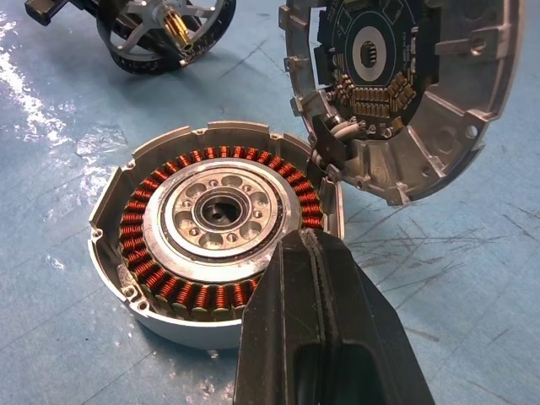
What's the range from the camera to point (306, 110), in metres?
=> 0.143
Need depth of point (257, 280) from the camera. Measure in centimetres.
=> 11.7
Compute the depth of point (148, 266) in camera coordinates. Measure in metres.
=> 0.120
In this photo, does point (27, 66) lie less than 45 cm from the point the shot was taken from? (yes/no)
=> Yes
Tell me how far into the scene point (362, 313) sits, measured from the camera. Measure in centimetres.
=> 6.4
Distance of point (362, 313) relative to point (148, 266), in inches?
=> 3.2
